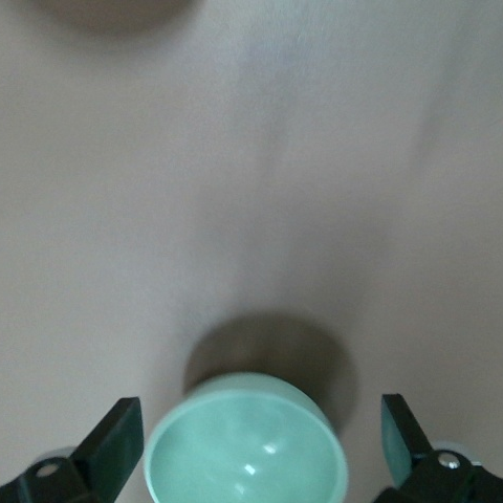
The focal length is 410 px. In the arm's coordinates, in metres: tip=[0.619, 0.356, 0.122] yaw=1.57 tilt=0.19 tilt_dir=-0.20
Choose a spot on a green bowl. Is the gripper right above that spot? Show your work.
Green bowl: at (249, 440)
Spot straight below the gripper: (280, 282)
Gap right in the image ≈ -0.023 m
Gap up in the image ≈ -0.114 m
Image right, in the arm's axes = (cos(yaw), sin(yaw)) = (cos(1.57), sin(1.57)) = (0.001, 1.000)
Image up, in the arm's axes = (-sin(yaw), cos(yaw)) = (-1.000, 0.001)
Move = gap right · image right + gap up · image up = -0.023 · (0.001, 1.000) + (-0.114) · (-1.000, 0.001) = (0.114, -0.023) m
Target = tip + move = (0.619, 0.356) + (0.114, -0.023) = (0.733, 0.333) m
Distance to move = √(0.114² + (-0.023)²) = 0.116 m
Lined up (within 0.02 m)? 0.116 ≥ 0.02, so no
